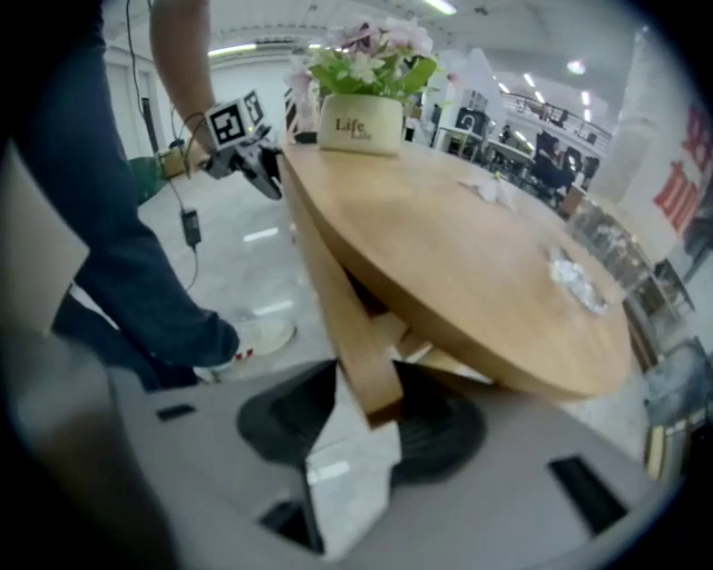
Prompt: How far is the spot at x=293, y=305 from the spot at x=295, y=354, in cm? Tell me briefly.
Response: The straight-line distance between the spot at x=293, y=305 and the spot at x=295, y=354 is 17.9 cm.

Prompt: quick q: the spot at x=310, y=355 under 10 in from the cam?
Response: no

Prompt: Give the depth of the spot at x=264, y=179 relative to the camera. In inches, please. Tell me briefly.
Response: The estimated depth of the spot at x=264, y=179 from the camera is 9.6 in.

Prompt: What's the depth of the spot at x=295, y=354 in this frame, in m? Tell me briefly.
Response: The range from the camera to the spot at x=295, y=354 is 0.449 m.

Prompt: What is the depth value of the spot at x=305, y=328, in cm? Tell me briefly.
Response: Measured from the camera, the spot at x=305, y=328 is 50.8 cm away.

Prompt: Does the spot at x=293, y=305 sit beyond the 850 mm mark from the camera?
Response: no

